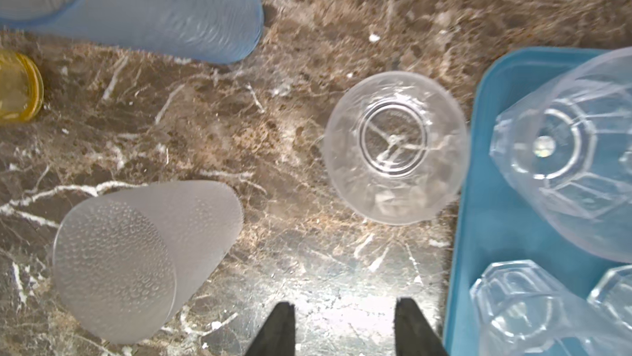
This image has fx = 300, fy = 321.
- Along the approach direction, how far must the gripper still advance to reach the blue tray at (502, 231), in centimetres?
- 10.9 cm
- my fingertips and the frosted tumbler at (141, 242): how far apart, in centimetres?
- 12.4 cm
- Does the end effector have to travel left to line up with the blue tray?
- No
